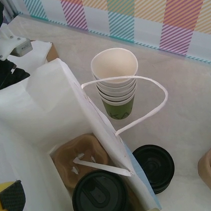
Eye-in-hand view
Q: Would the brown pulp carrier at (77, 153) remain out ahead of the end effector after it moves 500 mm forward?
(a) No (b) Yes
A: a
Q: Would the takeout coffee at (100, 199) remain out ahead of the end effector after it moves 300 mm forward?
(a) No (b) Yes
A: a
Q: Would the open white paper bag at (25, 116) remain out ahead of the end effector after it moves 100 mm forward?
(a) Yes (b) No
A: a
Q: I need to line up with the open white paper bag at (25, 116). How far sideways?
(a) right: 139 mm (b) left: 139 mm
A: b
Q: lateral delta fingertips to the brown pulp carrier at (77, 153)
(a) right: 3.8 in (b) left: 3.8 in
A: b
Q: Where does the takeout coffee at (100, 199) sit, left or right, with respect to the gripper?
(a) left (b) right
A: a
